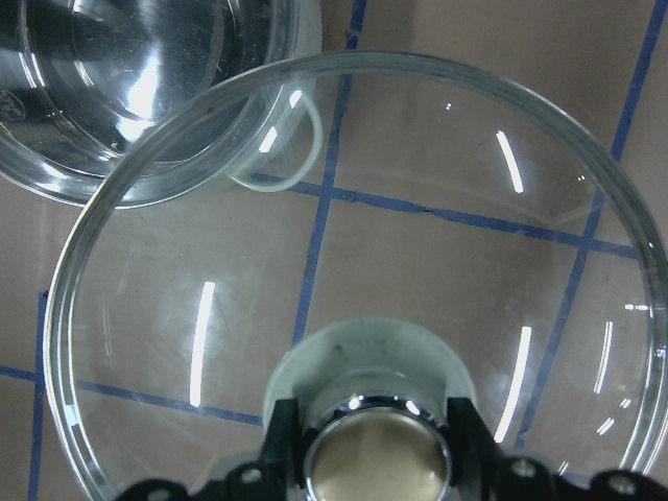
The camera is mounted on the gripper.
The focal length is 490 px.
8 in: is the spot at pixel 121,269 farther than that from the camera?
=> yes
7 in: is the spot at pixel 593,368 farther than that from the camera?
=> yes
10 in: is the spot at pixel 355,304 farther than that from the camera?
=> yes
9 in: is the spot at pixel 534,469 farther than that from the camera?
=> no
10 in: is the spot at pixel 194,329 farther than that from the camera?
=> yes
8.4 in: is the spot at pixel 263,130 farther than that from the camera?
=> yes
